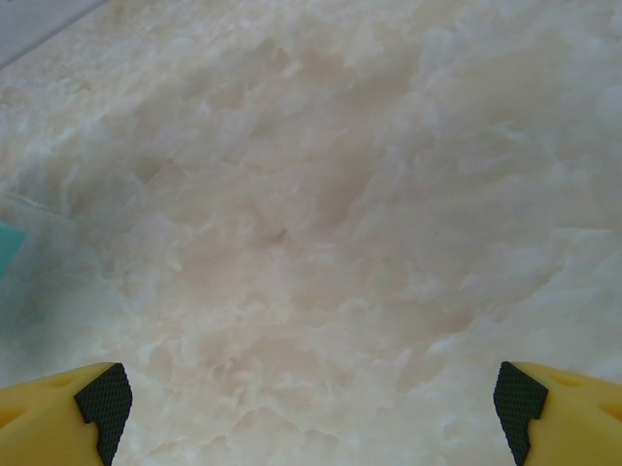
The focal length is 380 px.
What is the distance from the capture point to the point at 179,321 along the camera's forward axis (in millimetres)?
261

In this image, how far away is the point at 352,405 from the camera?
19.9cm

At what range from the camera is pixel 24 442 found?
62 mm

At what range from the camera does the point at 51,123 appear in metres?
0.406

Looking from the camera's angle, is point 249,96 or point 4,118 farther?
point 4,118

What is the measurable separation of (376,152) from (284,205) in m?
0.068

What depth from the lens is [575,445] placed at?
6.7 centimetres

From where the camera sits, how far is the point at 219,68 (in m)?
0.319

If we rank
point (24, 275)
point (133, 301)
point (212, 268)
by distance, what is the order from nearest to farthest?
point (212, 268) < point (133, 301) < point (24, 275)

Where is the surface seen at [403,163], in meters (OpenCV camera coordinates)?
(0.055, -0.044, 0.226)

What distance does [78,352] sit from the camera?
292 mm

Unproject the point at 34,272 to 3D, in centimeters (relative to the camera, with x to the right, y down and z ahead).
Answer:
(-25.2, 3.2, 34.4)

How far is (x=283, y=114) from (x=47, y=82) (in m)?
0.341

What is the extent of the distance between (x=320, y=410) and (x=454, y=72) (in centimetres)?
21.1

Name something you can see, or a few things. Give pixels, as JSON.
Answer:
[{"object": "sheet", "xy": [8, 248]}]

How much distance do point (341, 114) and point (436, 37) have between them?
76mm

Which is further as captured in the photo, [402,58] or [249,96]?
[249,96]

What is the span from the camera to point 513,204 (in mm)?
195
